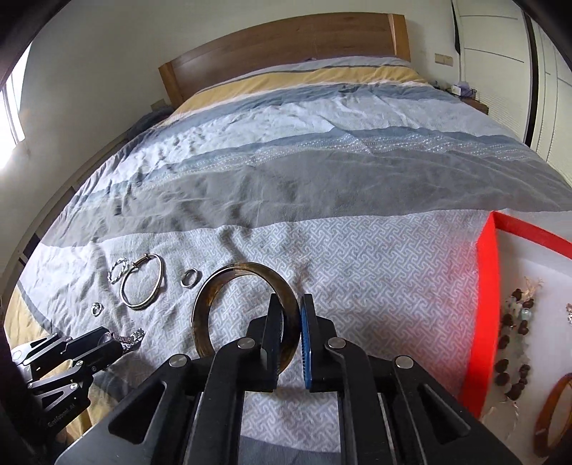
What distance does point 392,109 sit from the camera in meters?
0.433

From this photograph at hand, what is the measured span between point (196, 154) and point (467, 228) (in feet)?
1.662

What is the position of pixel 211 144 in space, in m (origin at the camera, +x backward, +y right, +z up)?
(-0.468, -0.192, 0.239)

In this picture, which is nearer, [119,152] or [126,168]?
[126,168]

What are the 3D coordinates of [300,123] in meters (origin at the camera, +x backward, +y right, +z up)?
(-0.435, 0.020, 0.265)

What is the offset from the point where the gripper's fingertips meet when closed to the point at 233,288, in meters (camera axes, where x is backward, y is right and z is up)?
(-0.045, -0.049, 0.000)

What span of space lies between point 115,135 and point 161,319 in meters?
1.993

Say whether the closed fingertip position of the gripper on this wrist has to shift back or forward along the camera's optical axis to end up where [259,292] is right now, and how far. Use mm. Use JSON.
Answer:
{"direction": "forward", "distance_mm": 37}

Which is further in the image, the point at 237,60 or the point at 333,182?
the point at 237,60

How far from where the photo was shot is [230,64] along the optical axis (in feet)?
3.723

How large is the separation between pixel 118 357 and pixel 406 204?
1.003ft

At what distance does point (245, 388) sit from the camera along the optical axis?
6.4cm

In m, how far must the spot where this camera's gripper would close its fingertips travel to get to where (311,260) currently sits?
0.053

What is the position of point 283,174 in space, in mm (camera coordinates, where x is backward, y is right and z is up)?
(-277, -10, 89)

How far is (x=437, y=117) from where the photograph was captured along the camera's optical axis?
14.98 inches

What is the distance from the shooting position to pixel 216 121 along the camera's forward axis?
64.0 centimetres

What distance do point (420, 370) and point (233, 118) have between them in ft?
2.434

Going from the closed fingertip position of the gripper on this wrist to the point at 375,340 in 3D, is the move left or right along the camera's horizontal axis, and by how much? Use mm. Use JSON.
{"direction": "right", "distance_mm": 52}

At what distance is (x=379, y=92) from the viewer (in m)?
0.615

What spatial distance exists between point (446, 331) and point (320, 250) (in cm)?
11.6

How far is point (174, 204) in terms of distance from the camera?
0.284 meters

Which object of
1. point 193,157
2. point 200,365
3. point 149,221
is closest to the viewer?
point 200,365

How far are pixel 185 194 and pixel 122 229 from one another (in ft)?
0.425

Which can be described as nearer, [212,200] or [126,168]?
[212,200]

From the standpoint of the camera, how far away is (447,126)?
337 mm

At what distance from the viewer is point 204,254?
20.7 centimetres

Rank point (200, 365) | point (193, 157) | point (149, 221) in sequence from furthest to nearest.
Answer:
point (193, 157)
point (149, 221)
point (200, 365)
